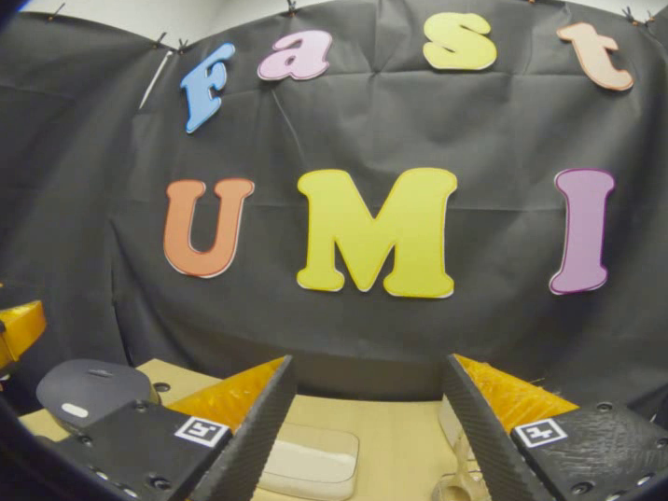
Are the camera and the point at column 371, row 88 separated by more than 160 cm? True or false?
false
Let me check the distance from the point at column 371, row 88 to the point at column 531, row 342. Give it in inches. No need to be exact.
approx. 30 in
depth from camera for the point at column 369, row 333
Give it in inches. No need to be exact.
approx. 25 in
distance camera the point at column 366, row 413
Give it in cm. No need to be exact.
approx. 65 cm
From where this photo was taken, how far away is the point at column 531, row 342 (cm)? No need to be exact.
approx. 54 cm
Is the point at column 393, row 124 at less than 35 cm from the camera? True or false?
false
